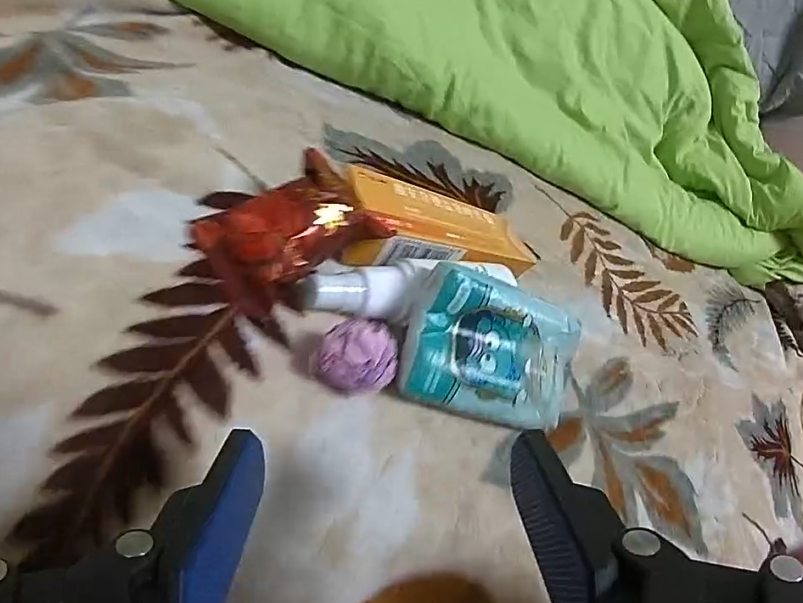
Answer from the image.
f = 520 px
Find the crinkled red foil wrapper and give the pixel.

(277, 237)

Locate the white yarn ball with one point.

White yarn ball not found

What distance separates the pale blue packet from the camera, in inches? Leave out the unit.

8.1

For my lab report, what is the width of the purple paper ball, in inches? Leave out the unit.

1.2

